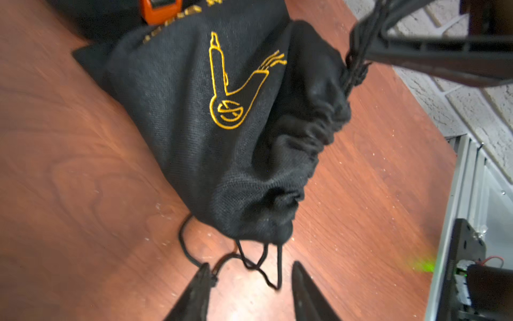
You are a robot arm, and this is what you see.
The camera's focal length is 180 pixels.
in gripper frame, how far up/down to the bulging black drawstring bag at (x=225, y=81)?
7.8cm up.
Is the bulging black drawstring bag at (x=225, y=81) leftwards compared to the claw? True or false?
True.
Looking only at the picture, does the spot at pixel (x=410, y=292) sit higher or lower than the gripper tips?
Lower.
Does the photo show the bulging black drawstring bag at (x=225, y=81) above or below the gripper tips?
Above.
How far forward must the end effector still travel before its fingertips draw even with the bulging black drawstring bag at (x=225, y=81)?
10.3cm.
